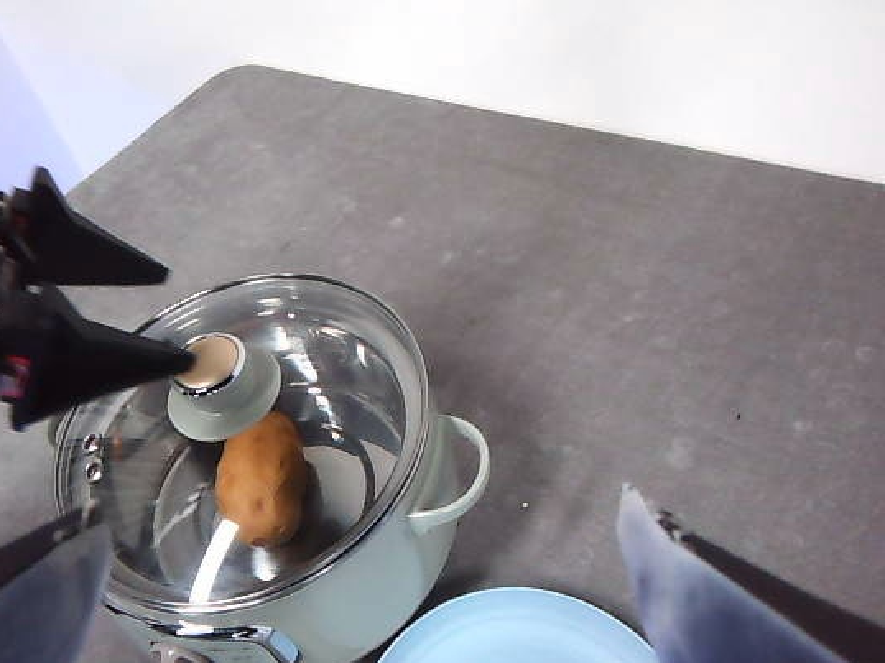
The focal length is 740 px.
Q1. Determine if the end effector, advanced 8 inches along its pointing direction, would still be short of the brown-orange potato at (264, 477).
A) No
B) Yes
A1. B

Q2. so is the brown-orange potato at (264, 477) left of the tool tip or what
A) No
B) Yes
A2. B

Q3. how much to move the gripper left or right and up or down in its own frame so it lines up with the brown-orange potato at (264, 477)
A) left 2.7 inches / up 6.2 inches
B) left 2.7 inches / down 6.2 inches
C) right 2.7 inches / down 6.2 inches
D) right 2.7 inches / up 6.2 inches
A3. B

